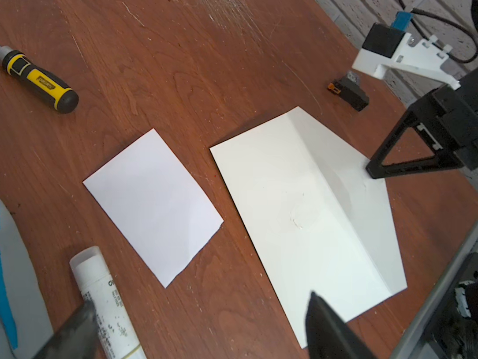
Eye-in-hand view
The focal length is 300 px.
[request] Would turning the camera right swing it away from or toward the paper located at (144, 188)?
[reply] away from
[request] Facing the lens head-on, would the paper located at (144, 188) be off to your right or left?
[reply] right
